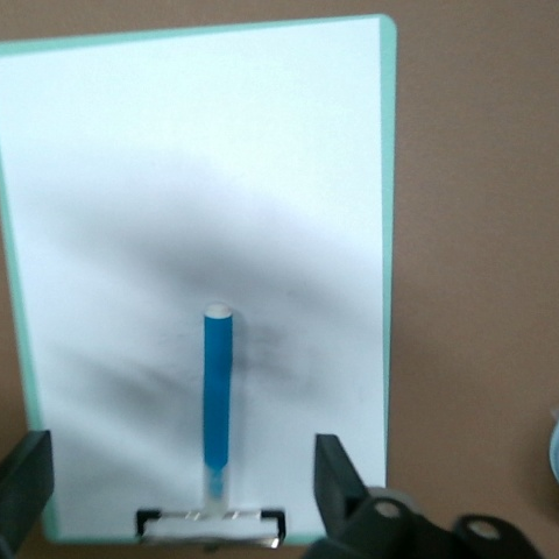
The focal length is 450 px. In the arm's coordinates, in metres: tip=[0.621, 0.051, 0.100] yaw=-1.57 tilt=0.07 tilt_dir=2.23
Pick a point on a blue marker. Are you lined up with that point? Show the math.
Blue marker: at (218, 315)
Going straight down, the gripper lands at: (206, 359)
Gap right in the image ≈ 0.007 m
Gap up in the image ≈ 0.026 m
Image right, in the arm's axes = (cos(yaw), sin(yaw)) = (cos(-1.57), sin(-1.57)) = (0.001, -1.000)
Image up, in the arm's axes = (-sin(yaw), cos(yaw)) = (1.000, 0.001)
Move = gap right × image right + gap up × image up = 0.007 × (0.001, -1.000) + 0.026 × (1.000, 0.001) = (0.026, -0.007) m
New position = tip + move = (0.621, 0.051) + (0.026, -0.007) = (0.647, 0.044) m
Distance to move = √(0.026² + (-0.007)²) = 0.027 m
Lined up (within 0.02 m)? 0.027 ≥ 0.02, so no
